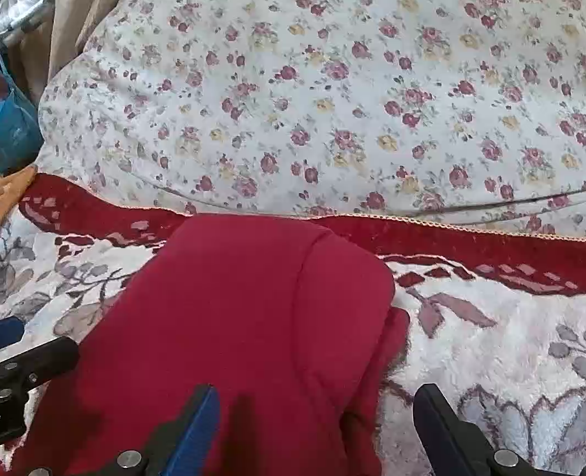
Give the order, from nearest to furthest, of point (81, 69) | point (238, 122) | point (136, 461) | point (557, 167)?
point (136, 461), point (557, 167), point (238, 122), point (81, 69)

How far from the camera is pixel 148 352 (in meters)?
0.157

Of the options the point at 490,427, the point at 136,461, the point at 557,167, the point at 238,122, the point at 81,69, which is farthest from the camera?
the point at 81,69

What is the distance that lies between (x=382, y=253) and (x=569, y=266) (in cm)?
23.7

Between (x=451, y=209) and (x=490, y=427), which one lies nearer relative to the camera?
(x=490, y=427)

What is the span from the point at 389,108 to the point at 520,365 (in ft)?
1.177

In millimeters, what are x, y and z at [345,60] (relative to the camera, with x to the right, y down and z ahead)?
(71, -263, 446)

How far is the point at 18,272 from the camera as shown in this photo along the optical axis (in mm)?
437

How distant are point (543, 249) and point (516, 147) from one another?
0.139 m

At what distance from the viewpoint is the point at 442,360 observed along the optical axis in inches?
7.99

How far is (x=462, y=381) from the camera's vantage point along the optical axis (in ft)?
0.609

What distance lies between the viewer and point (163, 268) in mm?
212

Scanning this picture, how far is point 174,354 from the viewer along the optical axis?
15.3cm

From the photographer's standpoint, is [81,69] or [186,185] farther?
[81,69]

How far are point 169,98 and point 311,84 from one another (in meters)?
0.274

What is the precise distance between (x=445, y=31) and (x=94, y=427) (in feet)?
1.885

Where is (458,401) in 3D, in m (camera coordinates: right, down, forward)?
(0.102, 0.096, 0.172)

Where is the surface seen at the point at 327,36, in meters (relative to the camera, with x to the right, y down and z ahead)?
(0.046, -0.310, 0.449)

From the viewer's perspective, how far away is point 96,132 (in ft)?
2.014

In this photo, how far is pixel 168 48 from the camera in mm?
548

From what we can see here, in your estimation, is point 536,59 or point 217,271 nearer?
point 217,271

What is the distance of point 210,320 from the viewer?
168 millimetres

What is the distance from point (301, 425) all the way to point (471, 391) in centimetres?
12.6
